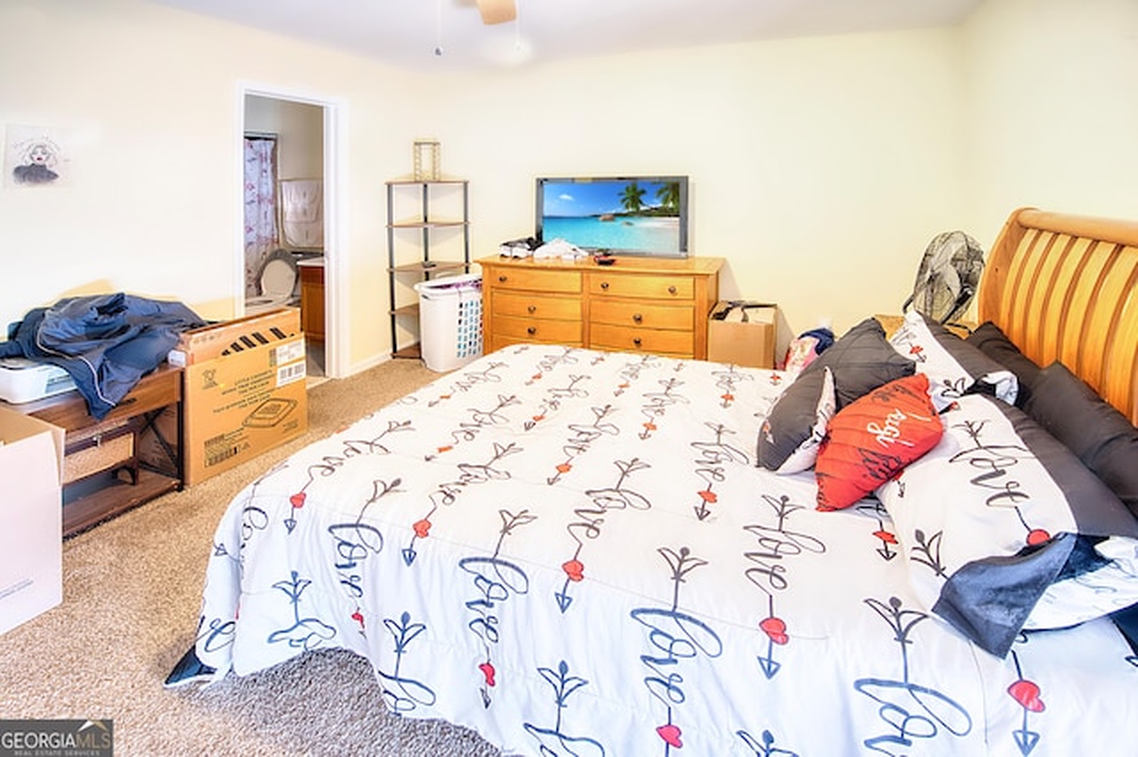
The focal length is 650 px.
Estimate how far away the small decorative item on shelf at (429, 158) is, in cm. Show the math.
Edges: (427, 139), (427, 182)
Physical size ≈ 34.3 cm
Apparent size = 182 - 139 = 43 px
Depth = focal length * physical size / apparent size = 650 * 34.3 / 43 = 518.5 cm
